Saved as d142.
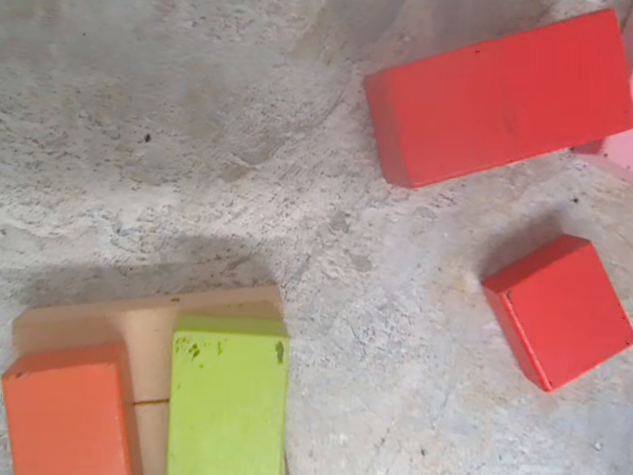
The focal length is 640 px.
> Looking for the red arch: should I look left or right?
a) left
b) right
b) right
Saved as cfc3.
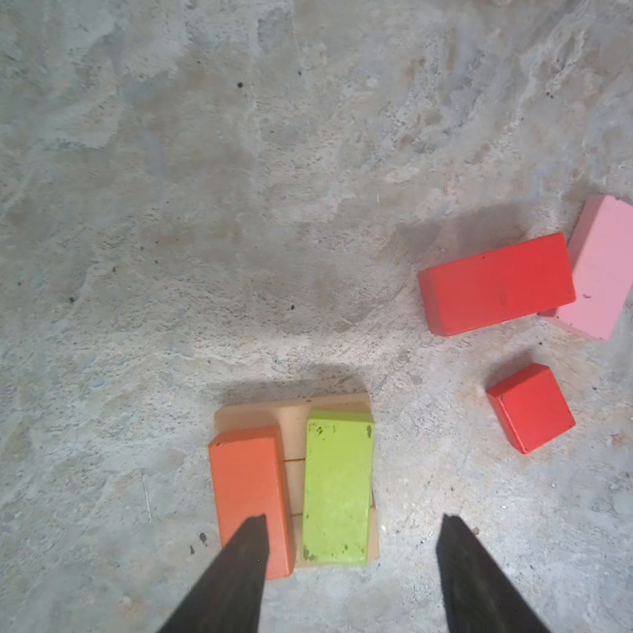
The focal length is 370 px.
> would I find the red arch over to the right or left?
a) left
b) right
b) right
